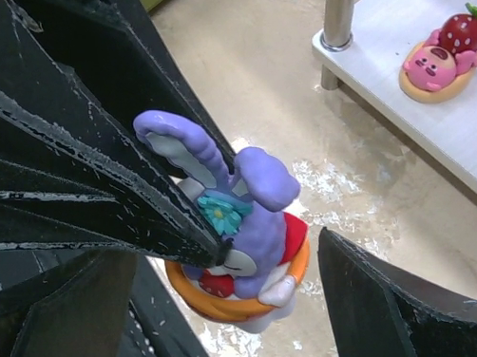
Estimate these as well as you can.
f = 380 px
Q: Is the shelf leg at pixel column 336, row 38 less than 480 millimetres from the gripper's fingertips? Reply YES or NO.
A: YES
Q: how far the purple bunny toy at pixel column 243, row 204 from gripper fingers
Tell me briefly.
A: 51 millimetres in a straight line.
